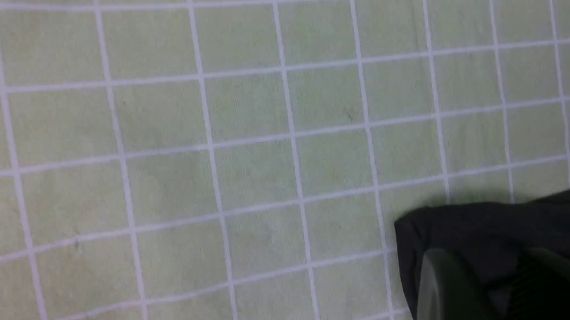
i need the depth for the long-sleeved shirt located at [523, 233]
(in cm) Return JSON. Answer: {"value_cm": 31.1}
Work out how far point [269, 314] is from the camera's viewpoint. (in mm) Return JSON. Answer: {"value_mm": 290}
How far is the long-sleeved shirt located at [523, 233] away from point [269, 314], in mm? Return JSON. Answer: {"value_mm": 165}
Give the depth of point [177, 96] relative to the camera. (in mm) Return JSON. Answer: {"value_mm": 275}
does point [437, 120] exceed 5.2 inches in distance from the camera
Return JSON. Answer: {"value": true}
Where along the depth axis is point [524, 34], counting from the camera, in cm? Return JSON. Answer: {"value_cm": 33.0}
